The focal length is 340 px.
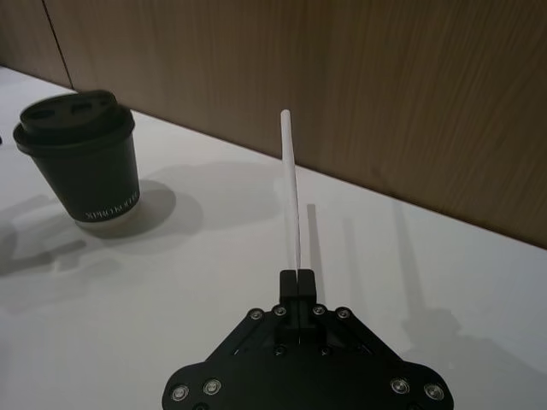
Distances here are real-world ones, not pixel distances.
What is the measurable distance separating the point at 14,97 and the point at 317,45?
532mm

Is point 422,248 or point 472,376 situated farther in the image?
point 422,248

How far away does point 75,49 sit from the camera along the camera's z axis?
528 millimetres

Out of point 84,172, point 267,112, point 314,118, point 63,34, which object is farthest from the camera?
point 63,34

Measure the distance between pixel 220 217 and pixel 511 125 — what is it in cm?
26.6

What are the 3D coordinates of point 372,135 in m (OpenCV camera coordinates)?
(0.099, -0.071, 0.341)

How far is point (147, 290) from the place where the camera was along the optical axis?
26.3cm

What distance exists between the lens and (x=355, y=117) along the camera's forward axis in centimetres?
34.0

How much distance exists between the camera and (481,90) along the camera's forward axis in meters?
0.269

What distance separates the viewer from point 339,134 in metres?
0.360

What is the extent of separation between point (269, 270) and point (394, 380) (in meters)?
0.185

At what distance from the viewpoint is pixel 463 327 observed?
247 millimetres

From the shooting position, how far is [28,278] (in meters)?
0.267

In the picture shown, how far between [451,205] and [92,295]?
0.334m

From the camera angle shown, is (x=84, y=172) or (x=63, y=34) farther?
(x=63, y=34)

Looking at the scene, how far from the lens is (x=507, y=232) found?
319mm

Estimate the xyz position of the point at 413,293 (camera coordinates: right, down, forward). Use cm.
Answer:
(11.1, 7.1, 27.0)

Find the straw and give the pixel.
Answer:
(292,189)
